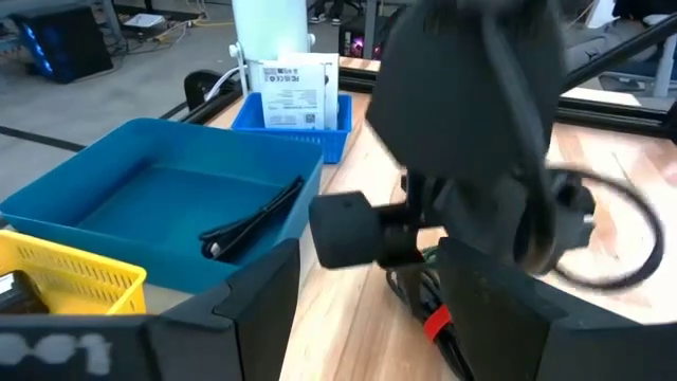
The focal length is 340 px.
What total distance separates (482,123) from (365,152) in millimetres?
389

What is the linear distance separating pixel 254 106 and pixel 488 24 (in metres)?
0.451

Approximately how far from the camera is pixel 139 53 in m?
3.500

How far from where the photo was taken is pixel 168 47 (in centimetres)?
368.4

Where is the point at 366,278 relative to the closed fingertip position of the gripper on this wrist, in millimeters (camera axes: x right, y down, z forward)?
(14, 62, 215)

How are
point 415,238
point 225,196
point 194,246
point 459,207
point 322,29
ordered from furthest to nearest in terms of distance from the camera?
point 322,29
point 225,196
point 194,246
point 415,238
point 459,207

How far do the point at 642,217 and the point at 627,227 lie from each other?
34mm

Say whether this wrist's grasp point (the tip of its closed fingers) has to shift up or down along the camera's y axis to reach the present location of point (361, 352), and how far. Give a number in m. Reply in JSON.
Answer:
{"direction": "down", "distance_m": 0.107}

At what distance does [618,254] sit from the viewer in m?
0.355

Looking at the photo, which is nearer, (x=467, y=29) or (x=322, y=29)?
(x=467, y=29)

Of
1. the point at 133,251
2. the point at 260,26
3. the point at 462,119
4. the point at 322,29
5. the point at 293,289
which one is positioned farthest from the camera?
the point at 322,29

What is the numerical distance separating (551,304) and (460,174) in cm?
6.5

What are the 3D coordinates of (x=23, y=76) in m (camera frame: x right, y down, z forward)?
(-2.743, -1.014, 2.935)

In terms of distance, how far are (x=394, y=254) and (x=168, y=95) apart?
2.991 m

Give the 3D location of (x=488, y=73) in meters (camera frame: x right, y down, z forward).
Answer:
(0.047, -0.038, 0.107)

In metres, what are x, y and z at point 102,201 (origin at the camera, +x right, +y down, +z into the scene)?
(-0.275, 0.009, 0.390)

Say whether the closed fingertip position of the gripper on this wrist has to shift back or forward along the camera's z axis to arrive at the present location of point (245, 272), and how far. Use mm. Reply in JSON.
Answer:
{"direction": "back", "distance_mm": 31}

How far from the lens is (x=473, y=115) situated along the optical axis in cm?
11.4

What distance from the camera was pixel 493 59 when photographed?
0.105 m

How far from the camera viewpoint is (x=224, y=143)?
0.412 metres

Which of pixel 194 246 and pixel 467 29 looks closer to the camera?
pixel 467 29

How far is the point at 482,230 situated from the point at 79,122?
2.907 metres

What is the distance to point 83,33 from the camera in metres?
2.851

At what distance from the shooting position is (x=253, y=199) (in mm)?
409

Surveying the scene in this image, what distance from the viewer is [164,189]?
0.419 meters

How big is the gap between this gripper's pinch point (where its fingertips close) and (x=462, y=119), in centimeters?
5.4
